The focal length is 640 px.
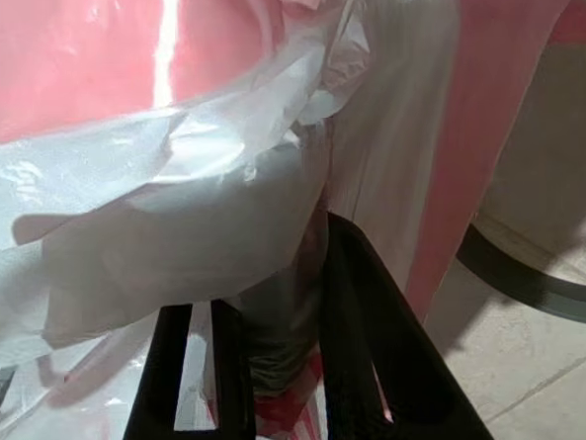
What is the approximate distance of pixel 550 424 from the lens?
20.17 inches

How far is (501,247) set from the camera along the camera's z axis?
438 millimetres

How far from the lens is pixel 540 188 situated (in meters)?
0.41

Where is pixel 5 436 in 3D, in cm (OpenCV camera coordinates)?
(-8.0, 6.0, 16.9)

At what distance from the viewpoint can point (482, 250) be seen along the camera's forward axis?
43.9 centimetres

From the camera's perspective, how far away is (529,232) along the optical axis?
1.398ft

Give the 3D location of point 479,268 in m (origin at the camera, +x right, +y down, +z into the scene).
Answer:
(0.122, 0.033, 0.437)

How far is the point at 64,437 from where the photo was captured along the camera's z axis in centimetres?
15.7

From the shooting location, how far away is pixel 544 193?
16.06 inches

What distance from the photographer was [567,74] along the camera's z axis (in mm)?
367

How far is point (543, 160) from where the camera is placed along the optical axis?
39.7 cm

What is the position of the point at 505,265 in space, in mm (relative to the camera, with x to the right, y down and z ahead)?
(139, 31, 439)
